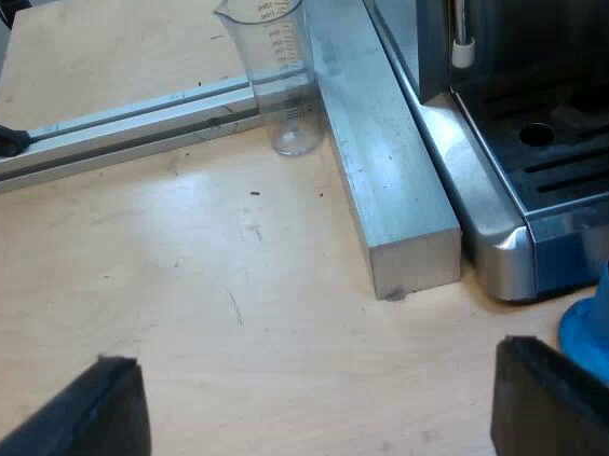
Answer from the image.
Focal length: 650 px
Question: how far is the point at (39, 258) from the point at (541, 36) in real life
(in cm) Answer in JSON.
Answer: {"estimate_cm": 36.1}

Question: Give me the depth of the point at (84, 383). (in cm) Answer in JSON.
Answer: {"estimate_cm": 10.0}

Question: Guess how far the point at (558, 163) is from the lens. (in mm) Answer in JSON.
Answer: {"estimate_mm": 359}

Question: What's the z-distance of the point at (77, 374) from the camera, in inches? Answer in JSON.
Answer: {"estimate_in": 15.5}

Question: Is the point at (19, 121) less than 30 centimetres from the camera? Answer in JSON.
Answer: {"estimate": false}

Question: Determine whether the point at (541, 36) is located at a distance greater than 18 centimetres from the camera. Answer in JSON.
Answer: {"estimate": true}

